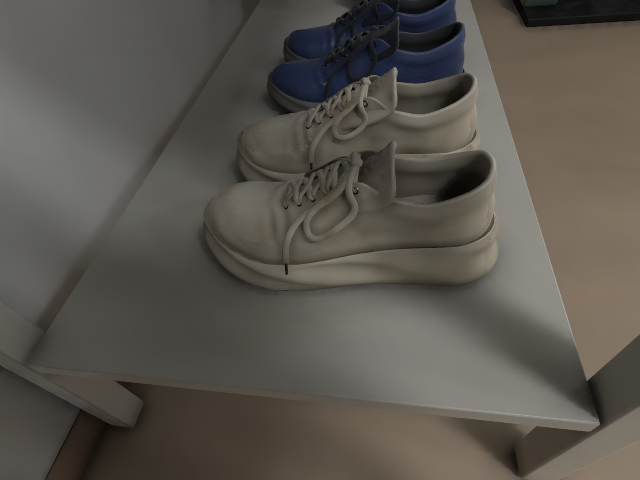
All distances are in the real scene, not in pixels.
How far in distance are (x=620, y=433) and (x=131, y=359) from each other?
1.321 feet

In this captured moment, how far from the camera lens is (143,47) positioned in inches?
23.43

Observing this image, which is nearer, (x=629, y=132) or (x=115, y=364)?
(x=115, y=364)

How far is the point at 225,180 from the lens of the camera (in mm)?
506

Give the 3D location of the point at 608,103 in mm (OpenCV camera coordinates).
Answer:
(666, -315, 880)

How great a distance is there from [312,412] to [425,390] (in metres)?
0.256

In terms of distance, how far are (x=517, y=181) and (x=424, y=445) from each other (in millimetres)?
339

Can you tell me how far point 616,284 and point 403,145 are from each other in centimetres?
43.4

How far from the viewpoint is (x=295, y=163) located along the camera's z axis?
1.443ft

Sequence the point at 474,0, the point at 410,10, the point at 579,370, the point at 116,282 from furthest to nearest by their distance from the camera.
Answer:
the point at 474,0
the point at 410,10
the point at 116,282
the point at 579,370

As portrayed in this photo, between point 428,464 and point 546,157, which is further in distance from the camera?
point 546,157

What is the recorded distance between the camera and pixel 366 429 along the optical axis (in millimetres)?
492

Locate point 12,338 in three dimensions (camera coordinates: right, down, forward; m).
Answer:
(-0.282, 0.090, 0.351)

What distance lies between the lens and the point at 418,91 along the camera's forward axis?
43.2 cm

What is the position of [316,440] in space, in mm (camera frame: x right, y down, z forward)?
(-4, 258, 490)

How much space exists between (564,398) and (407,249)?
16.2 cm

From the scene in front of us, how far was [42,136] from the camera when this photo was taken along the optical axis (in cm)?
42.8

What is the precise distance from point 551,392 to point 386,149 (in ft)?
0.748

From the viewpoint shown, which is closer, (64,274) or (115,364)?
(115,364)

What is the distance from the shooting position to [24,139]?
0.407m

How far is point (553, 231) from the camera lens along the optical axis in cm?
66.2

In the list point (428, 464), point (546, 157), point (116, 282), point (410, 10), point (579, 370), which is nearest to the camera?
point (579, 370)

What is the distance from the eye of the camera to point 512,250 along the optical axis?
15.00 inches
